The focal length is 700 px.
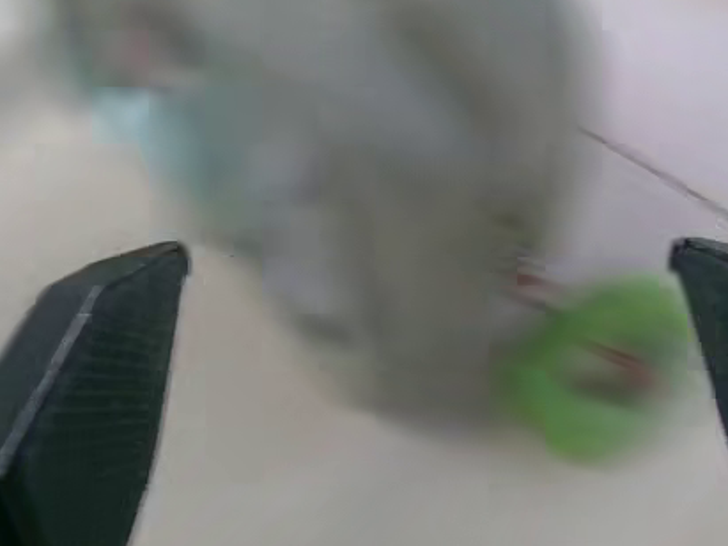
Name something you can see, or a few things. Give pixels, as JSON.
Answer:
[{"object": "keychain", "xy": [596, 360]}]

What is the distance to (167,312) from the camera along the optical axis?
96 millimetres

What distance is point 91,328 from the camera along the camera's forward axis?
7.1 cm

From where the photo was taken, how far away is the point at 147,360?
0.282 feet

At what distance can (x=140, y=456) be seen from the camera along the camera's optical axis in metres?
0.083

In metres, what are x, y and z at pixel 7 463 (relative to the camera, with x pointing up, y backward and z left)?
(-0.016, -0.058, 0.029)

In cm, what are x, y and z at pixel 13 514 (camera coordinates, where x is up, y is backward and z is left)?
(-2.0, -5.9, 2.9)

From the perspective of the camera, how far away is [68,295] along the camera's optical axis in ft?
0.247

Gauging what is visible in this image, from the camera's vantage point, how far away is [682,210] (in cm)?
26.2

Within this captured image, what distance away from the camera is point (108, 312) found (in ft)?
0.245

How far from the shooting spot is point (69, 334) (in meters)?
0.069
